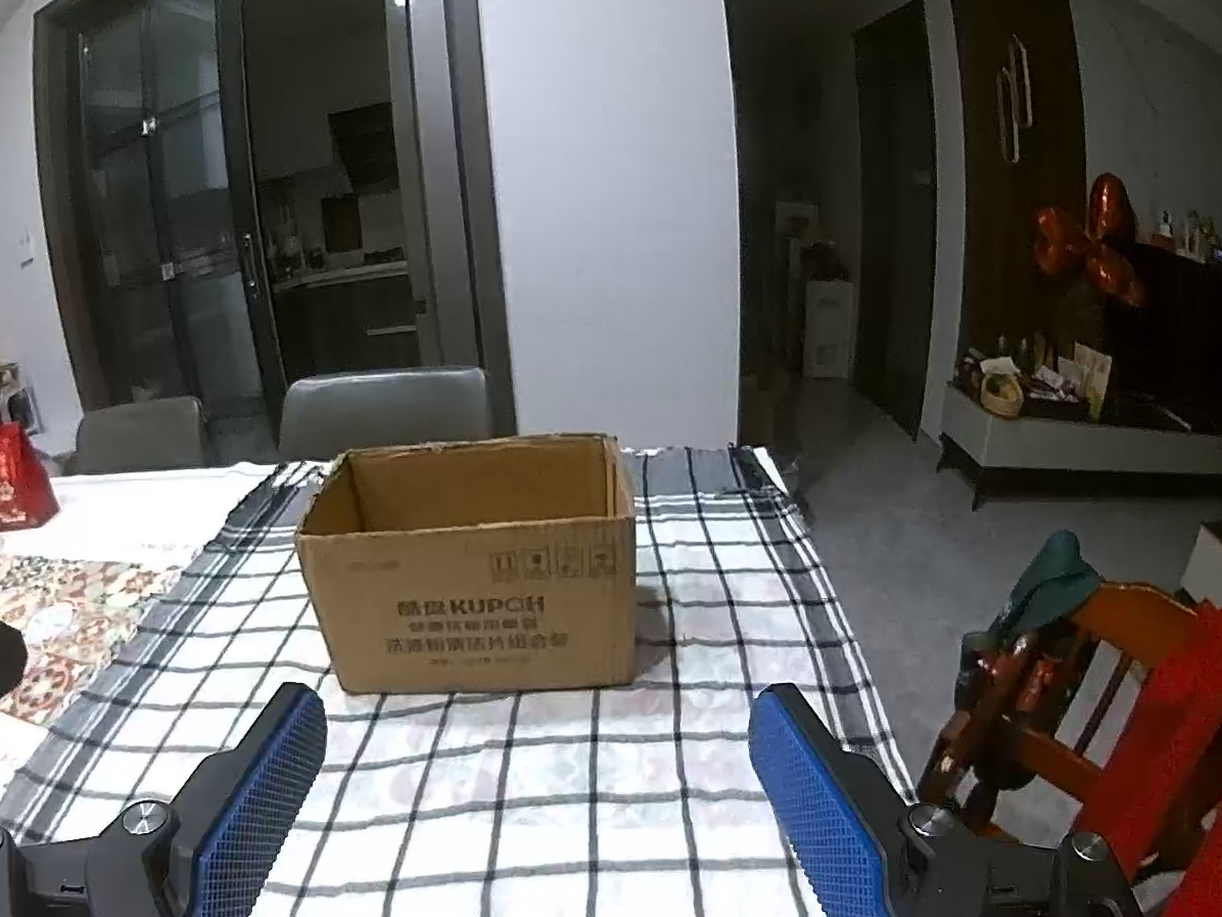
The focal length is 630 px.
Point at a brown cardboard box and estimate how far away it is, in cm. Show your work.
Location: (457, 566)
Edge pixels: (305, 576), (633, 557)
Apparent span = √((633 − 305)² + (576 − 557)²) = 329 px
Actual span ≈ 22.5 cm
Depth = focal length × actual span ÷ apparent span = 630 × 22.5 ÷ 329 = 43.1 cm
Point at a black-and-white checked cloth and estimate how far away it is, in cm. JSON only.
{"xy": [530, 913], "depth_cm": 30.6}
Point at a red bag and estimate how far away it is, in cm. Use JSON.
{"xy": [14, 478], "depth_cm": 78.9}
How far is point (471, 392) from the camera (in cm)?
92.9
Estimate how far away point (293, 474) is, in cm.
89.3
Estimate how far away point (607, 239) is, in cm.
142.3
